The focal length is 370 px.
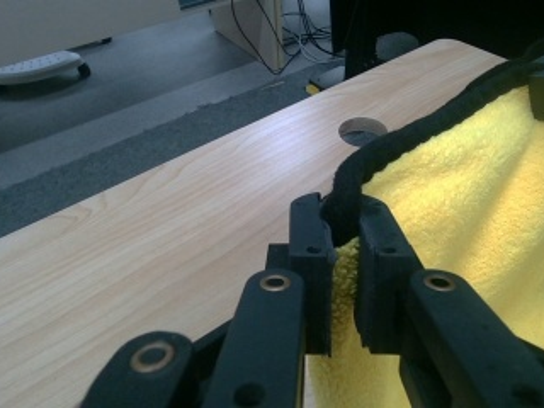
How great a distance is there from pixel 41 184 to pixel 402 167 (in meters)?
1.351

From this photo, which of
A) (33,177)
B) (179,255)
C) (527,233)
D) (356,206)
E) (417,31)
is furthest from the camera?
(417,31)

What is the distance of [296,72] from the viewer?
5.276 ft

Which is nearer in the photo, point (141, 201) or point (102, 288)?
point (102, 288)

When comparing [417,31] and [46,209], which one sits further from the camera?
[417,31]

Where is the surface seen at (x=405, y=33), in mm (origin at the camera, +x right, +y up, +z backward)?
(569, 727, -1524)

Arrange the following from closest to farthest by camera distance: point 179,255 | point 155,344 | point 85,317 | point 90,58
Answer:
point 155,344 < point 85,317 < point 179,255 < point 90,58

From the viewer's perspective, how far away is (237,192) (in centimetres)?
32.0

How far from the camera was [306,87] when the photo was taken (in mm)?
1521

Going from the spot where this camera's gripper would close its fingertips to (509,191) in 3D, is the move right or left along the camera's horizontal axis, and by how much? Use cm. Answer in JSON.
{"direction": "right", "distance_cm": 8.8}

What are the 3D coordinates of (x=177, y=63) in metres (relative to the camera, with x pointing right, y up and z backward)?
(-0.426, 0.640, -1.713)

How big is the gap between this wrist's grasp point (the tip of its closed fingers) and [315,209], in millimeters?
16

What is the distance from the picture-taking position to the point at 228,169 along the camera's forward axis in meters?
0.342

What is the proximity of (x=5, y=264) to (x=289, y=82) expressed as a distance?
4.631 ft

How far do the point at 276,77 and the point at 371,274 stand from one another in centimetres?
160.9

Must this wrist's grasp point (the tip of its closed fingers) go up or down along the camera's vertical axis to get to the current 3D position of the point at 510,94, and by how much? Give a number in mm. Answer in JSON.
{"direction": "up", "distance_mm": 57}

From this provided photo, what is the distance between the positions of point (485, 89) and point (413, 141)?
0.066 m

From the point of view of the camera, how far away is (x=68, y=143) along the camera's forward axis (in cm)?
136.1

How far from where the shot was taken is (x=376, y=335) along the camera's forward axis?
79 millimetres

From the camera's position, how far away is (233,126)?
136.4 cm

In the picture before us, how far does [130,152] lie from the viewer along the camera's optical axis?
1304 millimetres

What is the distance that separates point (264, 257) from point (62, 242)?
0.160 m

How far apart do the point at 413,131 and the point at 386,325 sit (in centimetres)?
7.4

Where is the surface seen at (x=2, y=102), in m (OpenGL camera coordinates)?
(-1.089, 0.411, -1.570)

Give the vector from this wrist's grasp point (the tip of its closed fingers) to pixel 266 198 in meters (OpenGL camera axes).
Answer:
(-0.022, 0.012, -0.201)

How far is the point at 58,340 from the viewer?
24.3 cm

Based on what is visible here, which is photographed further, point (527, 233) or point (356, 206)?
point (527, 233)
